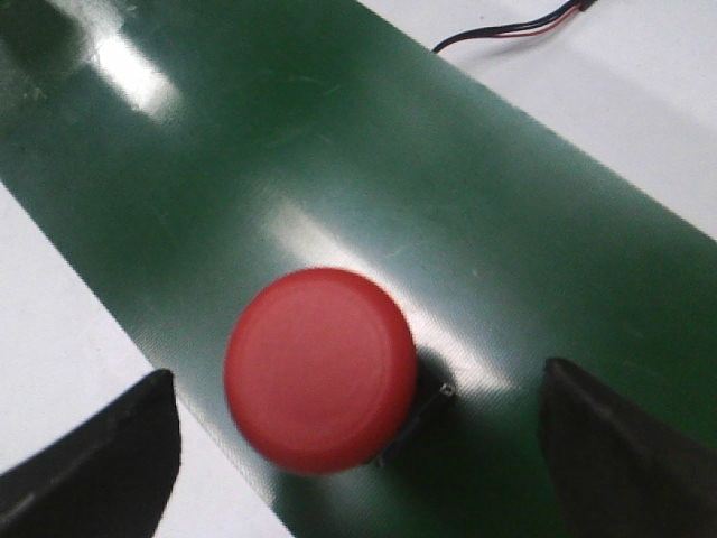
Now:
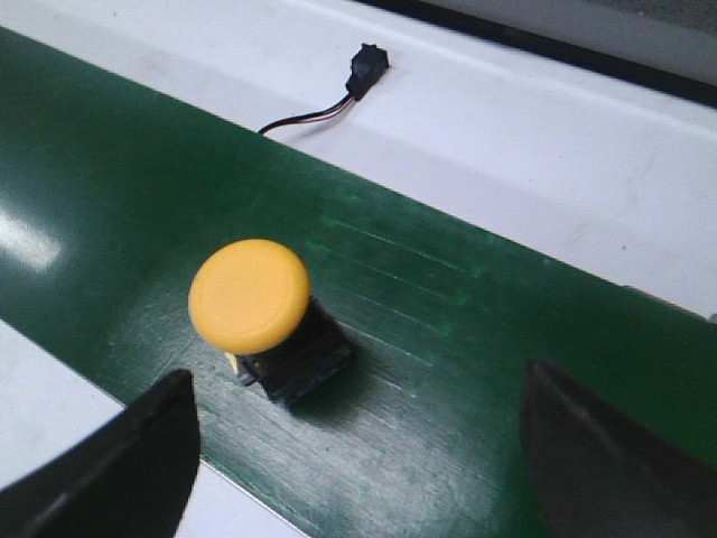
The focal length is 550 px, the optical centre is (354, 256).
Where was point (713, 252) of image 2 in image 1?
out of view
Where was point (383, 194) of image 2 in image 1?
[646, 206]
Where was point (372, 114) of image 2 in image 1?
[599, 35]
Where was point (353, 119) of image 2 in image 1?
[570, 38]
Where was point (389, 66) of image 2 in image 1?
out of view
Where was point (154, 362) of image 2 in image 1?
hidden
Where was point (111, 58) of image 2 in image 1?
out of view
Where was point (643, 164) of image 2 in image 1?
out of view
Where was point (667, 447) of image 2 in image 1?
on the gripper
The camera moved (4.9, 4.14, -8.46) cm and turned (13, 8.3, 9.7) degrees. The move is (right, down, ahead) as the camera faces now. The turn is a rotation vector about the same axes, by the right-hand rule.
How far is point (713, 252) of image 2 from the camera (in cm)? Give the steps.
Match in image 1: out of view, so can't triangulate
Estimated depth ~ 30.1 cm
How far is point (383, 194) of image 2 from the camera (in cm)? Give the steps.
Match in image 1: (646, 206)
Lens distortion: small
With the camera's turn undone = (646, 206) rotated by (-13, -8.3, -9.7) degrees = (548, 291)
Disparity in x = 548 - 383 = 165 px
Pixels from centre = 548 - 354 = 194 px
Depth = (focal length * move right - pixels from centre * move ahead) / disparity = (550 * 4.9 - 194 * (-8.46)) / 165 = (2695 - (-1641.24)) / 165 = 4336.24 / 165 = 26.3 cm
